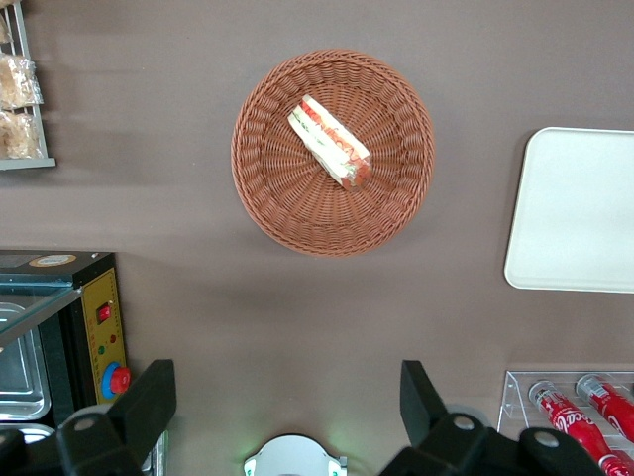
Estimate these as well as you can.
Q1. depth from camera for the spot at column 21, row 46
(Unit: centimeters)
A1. approximately 55.3 cm

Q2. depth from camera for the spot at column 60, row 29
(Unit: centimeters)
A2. approximately 56.0 cm

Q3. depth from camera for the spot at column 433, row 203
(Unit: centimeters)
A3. approximately 62.6 cm

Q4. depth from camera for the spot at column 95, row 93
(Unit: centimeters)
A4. approximately 58.3 cm

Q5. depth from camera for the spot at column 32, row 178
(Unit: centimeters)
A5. approximately 61.5 cm

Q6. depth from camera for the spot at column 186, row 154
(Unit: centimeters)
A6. approximately 60.6 cm

